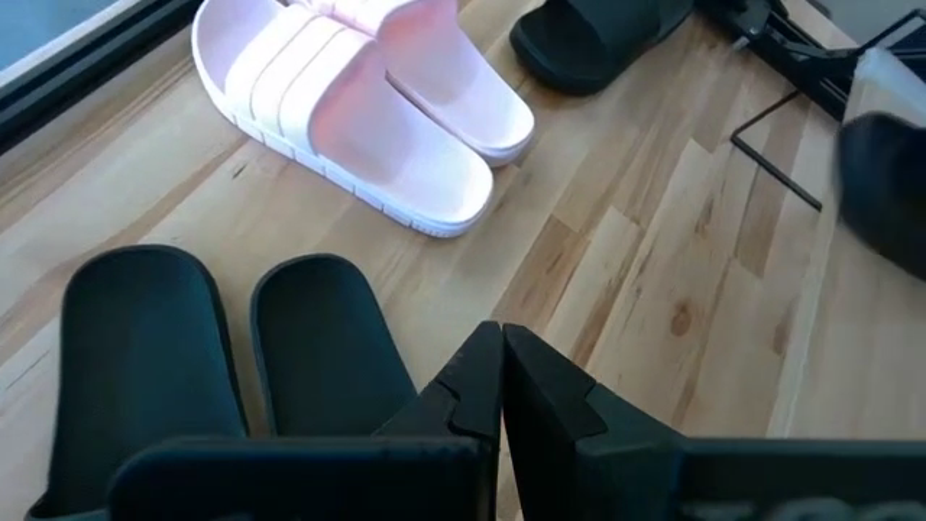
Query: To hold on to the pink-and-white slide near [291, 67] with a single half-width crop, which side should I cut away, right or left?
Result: Right
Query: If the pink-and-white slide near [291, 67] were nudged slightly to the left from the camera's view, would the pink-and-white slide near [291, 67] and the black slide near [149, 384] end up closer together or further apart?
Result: Closer together
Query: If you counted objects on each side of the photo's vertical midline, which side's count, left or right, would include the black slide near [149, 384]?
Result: Left
